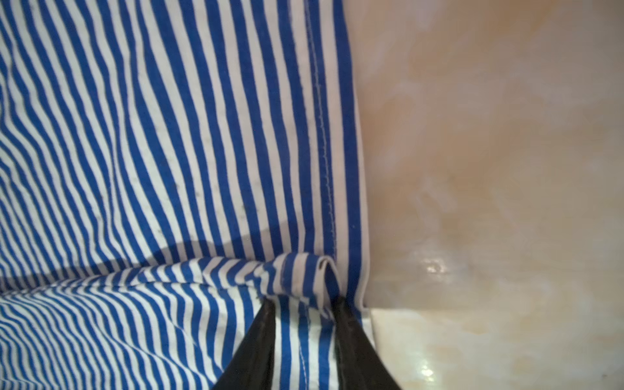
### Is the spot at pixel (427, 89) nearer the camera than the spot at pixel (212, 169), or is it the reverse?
The spot at pixel (427, 89).

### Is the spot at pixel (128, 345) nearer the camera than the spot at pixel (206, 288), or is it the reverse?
The spot at pixel (206, 288).

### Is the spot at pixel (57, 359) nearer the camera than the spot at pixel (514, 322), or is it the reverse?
The spot at pixel (514, 322).

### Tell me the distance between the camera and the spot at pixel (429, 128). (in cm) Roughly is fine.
7 centimetres.

